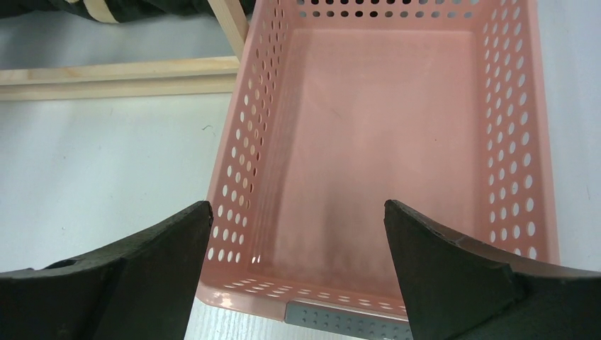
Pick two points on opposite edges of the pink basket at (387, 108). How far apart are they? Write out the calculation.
Physical size ≈ 20.9 cm
Edges: (217, 160), (549, 160)
Size in the image = 549 - 217 = 332 px
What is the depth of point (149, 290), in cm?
8.9
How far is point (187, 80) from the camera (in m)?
0.31
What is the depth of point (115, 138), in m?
0.34
